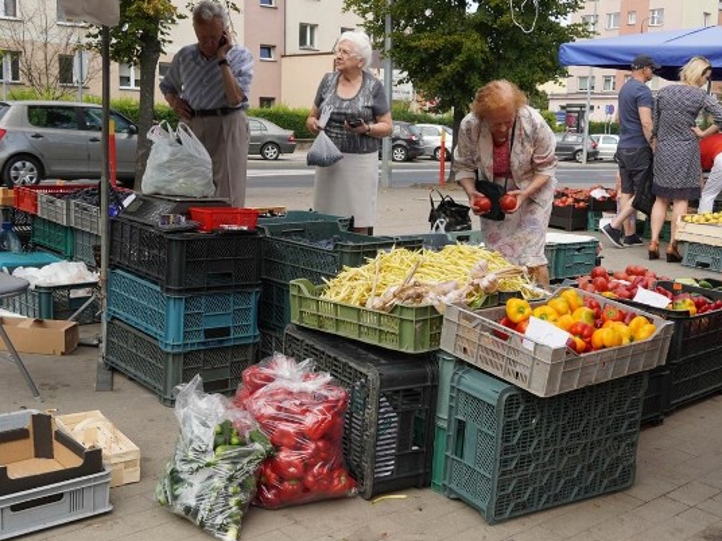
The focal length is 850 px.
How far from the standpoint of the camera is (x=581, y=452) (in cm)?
379

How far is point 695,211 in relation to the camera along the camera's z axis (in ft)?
37.8

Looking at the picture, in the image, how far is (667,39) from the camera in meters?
11.3

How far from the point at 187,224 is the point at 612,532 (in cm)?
272

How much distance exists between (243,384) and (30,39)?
36.5m

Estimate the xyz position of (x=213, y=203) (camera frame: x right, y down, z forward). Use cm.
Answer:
(-96, -43, 558)

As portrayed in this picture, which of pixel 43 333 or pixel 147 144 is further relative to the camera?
pixel 147 144

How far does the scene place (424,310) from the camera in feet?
12.5

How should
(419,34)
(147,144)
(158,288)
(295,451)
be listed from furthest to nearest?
(419,34) > (147,144) > (158,288) > (295,451)

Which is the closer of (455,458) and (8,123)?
(455,458)

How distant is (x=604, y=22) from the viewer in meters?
74.2

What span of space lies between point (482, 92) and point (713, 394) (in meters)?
2.48

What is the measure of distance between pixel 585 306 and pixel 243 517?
1896 mm

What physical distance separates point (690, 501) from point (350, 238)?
2512 millimetres

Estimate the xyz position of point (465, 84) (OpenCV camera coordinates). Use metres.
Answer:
(2.36, -4.21, 19.20)

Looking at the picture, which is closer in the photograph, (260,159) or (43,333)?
(43,333)

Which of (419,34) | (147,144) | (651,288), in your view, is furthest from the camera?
(419,34)

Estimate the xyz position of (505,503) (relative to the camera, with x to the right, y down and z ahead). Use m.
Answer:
(0.62, 1.00, 3.62)

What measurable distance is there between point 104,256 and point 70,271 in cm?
137

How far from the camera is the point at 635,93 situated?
10063mm

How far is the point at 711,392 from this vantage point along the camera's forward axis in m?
5.43

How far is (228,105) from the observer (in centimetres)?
671

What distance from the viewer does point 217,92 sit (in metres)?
6.68
